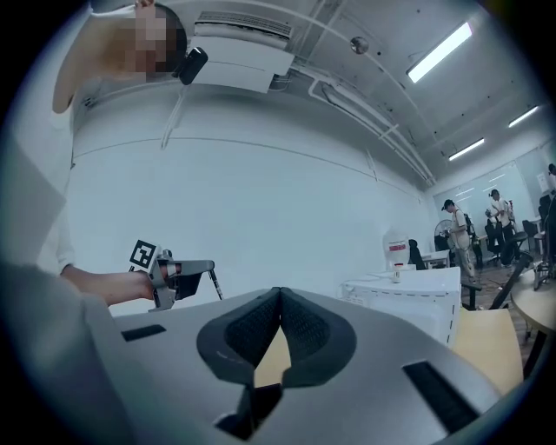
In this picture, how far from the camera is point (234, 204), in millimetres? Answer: I'd say 878mm.
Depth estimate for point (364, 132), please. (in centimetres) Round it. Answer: Around 210cm.
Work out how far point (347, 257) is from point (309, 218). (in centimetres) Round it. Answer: roughly 52cm
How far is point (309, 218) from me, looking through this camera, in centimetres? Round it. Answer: 107cm.
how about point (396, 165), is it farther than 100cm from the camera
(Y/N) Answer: Y
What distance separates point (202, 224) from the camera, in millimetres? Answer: About 773mm from the camera.
